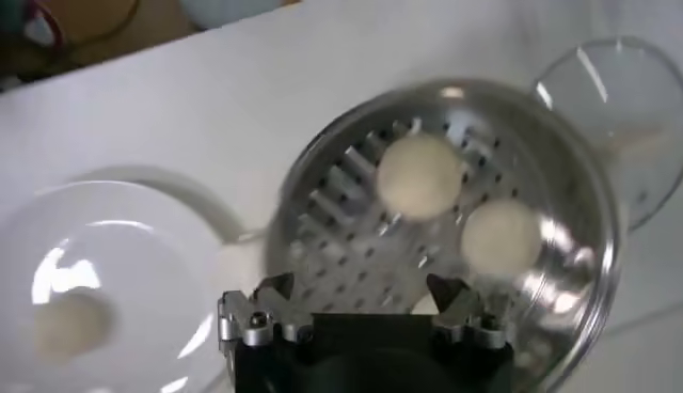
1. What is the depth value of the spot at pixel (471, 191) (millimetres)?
about 346 mm
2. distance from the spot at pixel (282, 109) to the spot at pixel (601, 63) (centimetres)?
about 46 cm
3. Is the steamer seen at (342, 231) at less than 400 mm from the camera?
yes
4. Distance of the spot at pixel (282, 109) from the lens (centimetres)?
about 45 cm
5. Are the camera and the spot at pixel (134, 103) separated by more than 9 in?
yes
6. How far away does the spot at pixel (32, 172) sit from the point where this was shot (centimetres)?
about 42 cm
